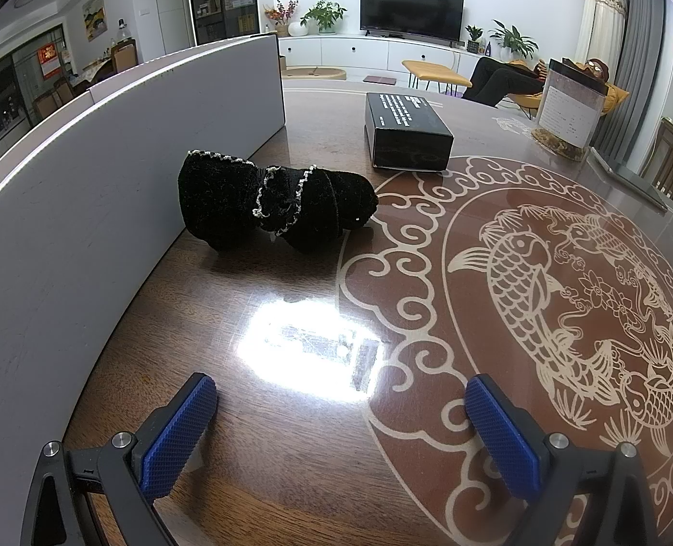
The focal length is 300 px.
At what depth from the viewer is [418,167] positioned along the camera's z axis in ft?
0.705

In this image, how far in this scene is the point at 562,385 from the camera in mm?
108

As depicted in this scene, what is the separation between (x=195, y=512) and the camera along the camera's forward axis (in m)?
0.079

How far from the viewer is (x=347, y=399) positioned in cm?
11.2

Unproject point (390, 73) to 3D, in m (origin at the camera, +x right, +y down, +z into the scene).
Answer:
(0.486, -1.839, 2.253)

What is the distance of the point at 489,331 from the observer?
0.425 feet

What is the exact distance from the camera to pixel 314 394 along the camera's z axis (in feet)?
0.372

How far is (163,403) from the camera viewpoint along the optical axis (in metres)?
0.108

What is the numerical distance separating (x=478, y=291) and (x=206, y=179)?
151mm

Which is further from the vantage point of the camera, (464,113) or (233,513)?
(464,113)

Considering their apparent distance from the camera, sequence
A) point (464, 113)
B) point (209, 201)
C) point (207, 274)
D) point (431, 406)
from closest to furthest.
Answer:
point (431, 406) < point (209, 201) < point (207, 274) < point (464, 113)

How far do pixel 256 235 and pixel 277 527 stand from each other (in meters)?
0.153

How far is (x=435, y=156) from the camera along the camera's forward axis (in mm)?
205

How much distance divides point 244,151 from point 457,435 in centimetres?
24.3

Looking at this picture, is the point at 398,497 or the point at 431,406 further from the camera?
the point at 431,406

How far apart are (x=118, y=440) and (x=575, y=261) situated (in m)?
0.261

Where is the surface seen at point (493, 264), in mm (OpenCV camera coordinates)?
(92, -6, 158)

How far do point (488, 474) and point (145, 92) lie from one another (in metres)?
0.237

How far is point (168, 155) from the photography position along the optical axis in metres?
0.144

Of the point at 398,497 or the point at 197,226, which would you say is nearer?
the point at 398,497

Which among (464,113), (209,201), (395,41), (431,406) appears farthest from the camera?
(395,41)

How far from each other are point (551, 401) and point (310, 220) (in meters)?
0.146

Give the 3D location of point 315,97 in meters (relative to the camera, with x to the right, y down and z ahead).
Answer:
(-0.028, -0.237, 0.350)
